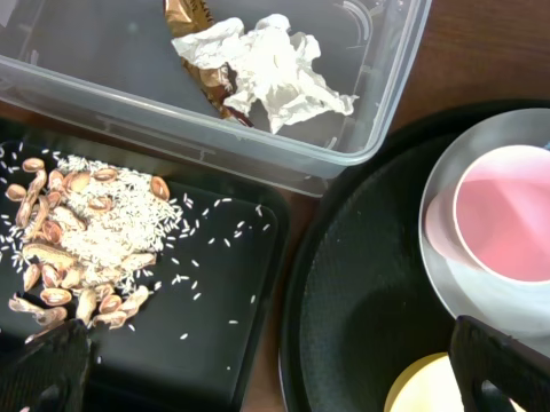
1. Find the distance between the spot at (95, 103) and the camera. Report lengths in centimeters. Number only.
25.1
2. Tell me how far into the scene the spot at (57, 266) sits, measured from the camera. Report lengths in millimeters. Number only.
288
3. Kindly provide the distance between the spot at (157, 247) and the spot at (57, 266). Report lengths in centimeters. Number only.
7.8
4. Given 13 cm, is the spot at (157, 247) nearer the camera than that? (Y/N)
N
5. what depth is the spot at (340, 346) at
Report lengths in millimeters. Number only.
279
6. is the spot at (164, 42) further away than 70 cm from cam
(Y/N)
N
